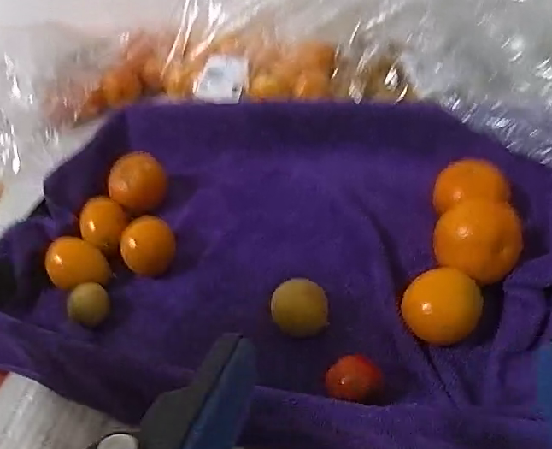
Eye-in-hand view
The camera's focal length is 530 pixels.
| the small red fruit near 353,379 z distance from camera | 20cm |
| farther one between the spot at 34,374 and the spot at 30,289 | the spot at 30,289 |
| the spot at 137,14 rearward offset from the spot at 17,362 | 28cm |
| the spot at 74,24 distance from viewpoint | 59cm |
